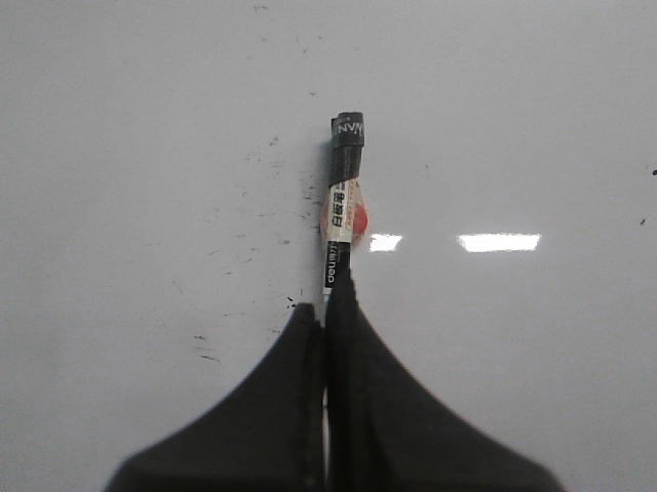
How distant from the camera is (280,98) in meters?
0.337

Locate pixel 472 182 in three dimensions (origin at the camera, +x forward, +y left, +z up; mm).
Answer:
(330, -94, 26)

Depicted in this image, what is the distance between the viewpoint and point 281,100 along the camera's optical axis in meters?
0.337

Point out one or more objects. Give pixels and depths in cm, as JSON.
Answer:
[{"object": "whiteboard", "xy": [534, 123], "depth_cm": 33.3}, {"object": "black marker", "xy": [344, 200], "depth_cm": 26.8}]

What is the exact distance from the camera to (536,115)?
333mm

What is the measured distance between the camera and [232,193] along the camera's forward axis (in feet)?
1.085

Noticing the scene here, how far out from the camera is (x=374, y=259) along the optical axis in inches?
12.84

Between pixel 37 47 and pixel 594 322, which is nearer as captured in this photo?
pixel 594 322

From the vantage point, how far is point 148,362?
12.67 inches

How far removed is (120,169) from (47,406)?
0.156 metres

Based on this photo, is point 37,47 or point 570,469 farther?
point 37,47

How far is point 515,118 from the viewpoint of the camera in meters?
0.333

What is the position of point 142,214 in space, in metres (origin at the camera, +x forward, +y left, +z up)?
(0.330, 0.122, 0.006)

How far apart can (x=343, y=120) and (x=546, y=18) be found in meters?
0.168

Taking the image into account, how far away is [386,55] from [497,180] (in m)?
0.111

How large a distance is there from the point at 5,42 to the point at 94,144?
96 millimetres

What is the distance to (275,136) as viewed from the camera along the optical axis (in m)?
0.334
